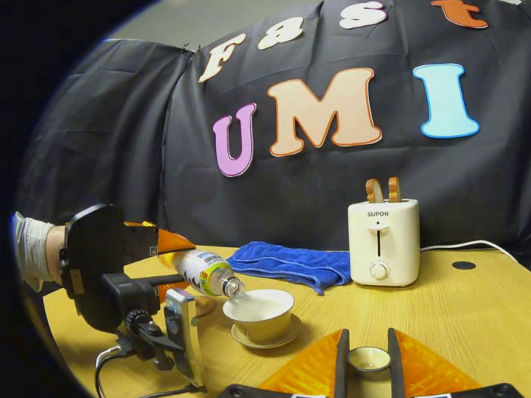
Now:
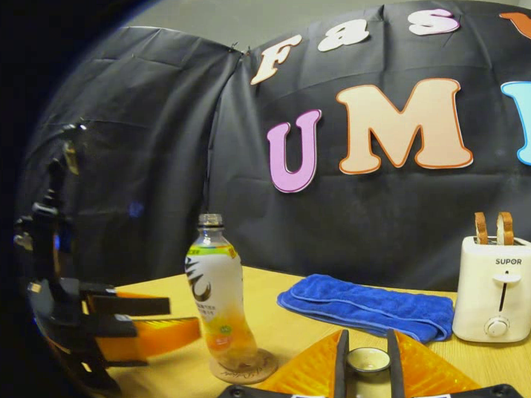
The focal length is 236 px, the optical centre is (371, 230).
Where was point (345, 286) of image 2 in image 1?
[274, 248]
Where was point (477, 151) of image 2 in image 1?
[386, 129]
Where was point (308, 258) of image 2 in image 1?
[249, 230]
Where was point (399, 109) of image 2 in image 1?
[319, 98]
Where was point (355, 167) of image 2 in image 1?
[283, 150]
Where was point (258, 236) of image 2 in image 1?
[209, 217]
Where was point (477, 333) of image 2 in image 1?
[366, 276]
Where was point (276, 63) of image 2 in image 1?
[221, 61]
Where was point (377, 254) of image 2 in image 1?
[306, 223]
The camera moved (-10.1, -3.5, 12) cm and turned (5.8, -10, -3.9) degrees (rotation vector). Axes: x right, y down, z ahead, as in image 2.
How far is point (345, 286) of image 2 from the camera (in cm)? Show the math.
In image 1: (274, 248)
Lens distortion: too large to triangulate
Depth ≈ 48.4 cm
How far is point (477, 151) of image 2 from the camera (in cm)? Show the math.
In image 1: (386, 129)
Lens distortion: too large to triangulate
Depth ≈ 55.2 cm
